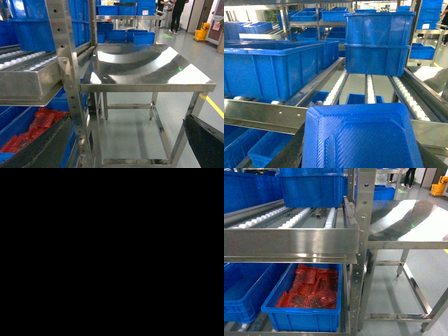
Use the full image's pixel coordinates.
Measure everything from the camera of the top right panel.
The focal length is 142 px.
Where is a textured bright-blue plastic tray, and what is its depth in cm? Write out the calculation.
Position in the image: (361, 138)
Endpoints: (304, 135), (414, 135)
Size in the image = 414 - 304 = 110 px
True size ≈ 5.0 cm
Depth = focal length * true size / size in the image = 142 * 5.0 / 110 = 6.5 cm
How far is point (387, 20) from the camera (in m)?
0.70
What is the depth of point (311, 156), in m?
0.06
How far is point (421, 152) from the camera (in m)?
0.07
